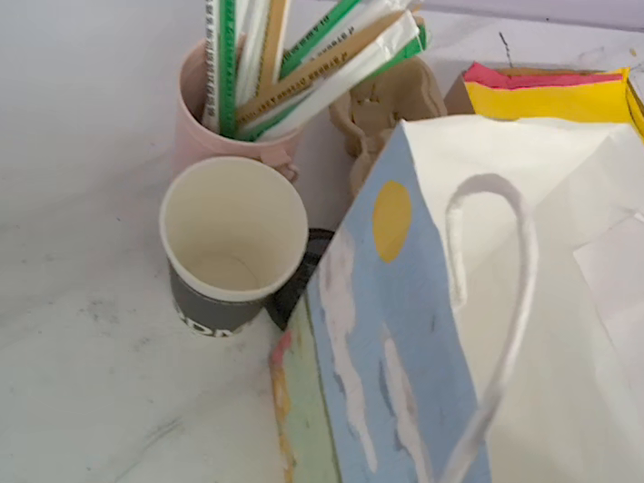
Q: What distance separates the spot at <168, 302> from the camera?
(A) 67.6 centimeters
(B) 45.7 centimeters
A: B
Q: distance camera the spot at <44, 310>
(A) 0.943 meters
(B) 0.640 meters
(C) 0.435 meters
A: C
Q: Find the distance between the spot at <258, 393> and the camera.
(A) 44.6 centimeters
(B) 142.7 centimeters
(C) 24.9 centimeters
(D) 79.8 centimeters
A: A
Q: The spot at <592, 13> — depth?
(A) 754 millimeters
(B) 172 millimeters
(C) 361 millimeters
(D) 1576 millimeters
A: A
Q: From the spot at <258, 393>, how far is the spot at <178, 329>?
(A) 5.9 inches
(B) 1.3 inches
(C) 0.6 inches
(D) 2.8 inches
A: D
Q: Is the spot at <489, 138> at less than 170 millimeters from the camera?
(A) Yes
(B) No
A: B
